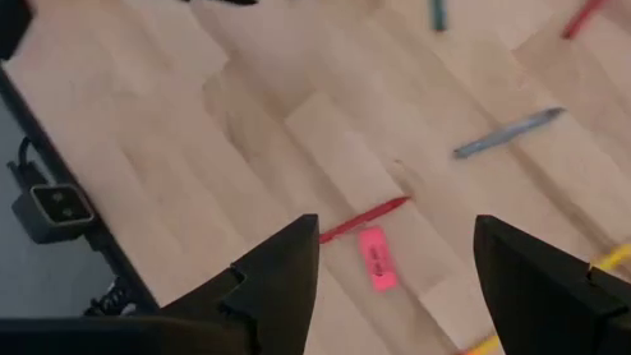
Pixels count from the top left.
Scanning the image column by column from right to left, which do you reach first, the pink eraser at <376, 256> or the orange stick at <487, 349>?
the orange stick
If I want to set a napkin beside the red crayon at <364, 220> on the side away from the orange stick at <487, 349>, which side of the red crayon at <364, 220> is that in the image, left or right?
left
